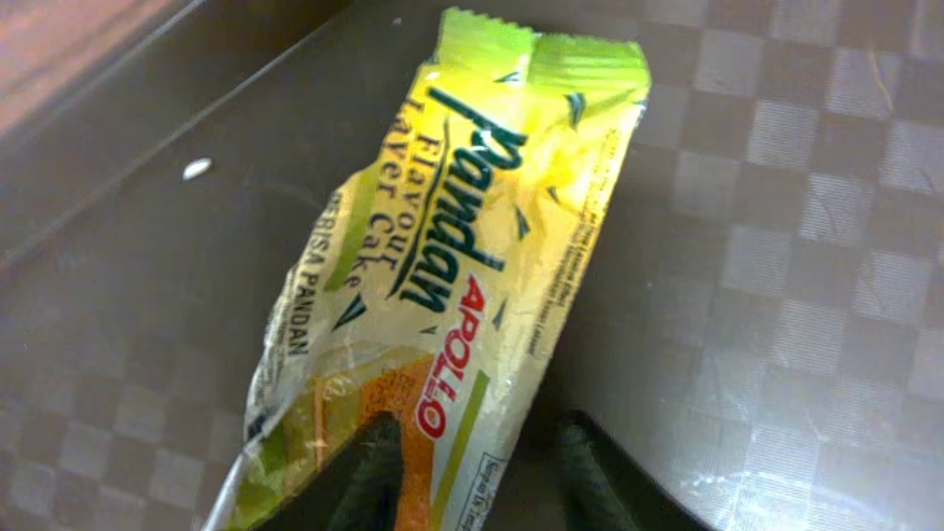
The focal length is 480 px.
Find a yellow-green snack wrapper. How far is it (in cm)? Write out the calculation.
Position in the image: (424, 301)
Edges: (309, 241), (556, 338)
Apparent size = √((556 - 309)² + (338 - 241)²) = 265 px
True size ≈ 5.0 cm
Depth = focal length × true size / apparent size = 480 × 5.0 / 265 = 9.1 cm
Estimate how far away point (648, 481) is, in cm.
6.5
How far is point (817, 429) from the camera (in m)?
0.093
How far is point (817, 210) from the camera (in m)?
0.094
